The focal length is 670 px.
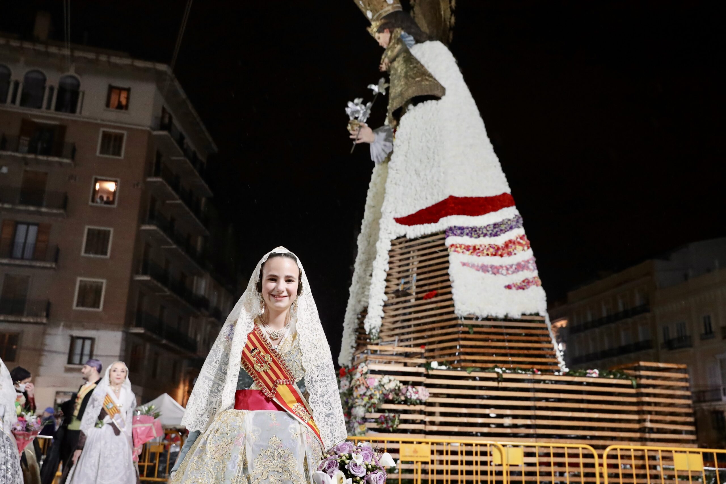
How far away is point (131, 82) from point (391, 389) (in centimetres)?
1179

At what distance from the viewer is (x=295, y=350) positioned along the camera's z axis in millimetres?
3037

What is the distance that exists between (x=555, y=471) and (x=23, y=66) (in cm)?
1403

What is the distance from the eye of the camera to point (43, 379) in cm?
1418

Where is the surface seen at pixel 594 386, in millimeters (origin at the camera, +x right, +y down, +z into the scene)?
(3038, 1894, 8781)

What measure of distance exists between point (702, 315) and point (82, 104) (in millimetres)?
14513

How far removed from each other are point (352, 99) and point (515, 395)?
9909 millimetres

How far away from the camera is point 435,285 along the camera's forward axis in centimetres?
983

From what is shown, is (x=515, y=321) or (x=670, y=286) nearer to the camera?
(x=515, y=321)

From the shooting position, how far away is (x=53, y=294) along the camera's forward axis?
1455 centimetres

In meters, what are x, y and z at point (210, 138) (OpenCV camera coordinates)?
(-3.73, -2.53, 16.33)

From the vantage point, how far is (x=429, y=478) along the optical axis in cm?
605

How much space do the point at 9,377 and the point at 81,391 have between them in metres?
2.47

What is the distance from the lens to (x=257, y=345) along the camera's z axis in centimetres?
300

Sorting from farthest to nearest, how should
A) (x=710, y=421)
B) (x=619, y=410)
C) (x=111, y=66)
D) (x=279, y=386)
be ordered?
(x=111, y=66) → (x=710, y=421) → (x=619, y=410) → (x=279, y=386)

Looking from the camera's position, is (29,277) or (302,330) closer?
(302,330)

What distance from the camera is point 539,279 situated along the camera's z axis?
10352 millimetres

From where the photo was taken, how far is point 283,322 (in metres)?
3.12

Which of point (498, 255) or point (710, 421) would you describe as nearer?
point (498, 255)

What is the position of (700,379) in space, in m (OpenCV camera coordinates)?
(6.70, 2.73, 13.27)

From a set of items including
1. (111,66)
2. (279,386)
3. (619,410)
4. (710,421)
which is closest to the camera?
(279,386)

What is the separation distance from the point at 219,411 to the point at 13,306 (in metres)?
13.1

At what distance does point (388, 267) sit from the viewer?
34.1 feet
